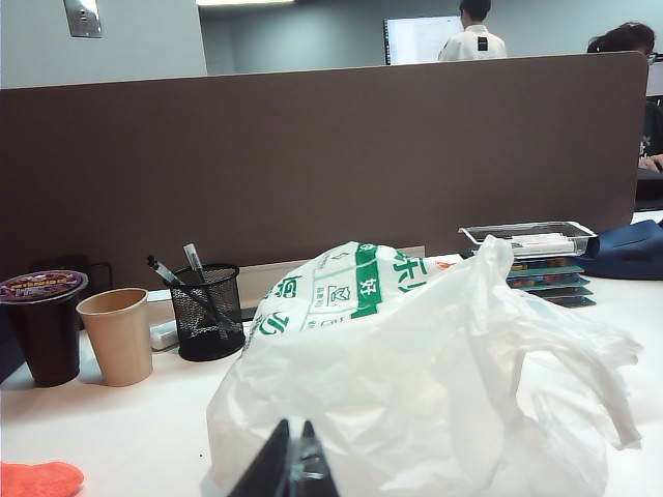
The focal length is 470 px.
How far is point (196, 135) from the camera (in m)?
0.71
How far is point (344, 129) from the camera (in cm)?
74.1
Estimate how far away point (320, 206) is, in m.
0.77
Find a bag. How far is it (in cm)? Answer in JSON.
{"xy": [425, 384], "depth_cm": 33.2}
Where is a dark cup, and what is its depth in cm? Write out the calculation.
Location: (45, 326)
Edge pixels: (45, 270), (45, 387)
Size in pixels = 387 - 270 = 117 px
Actual size ≈ 13.3 cm
Distance from the camera = focal length * actual size / size in pixels = 470 * 13.3 / 117 = 53.4 cm
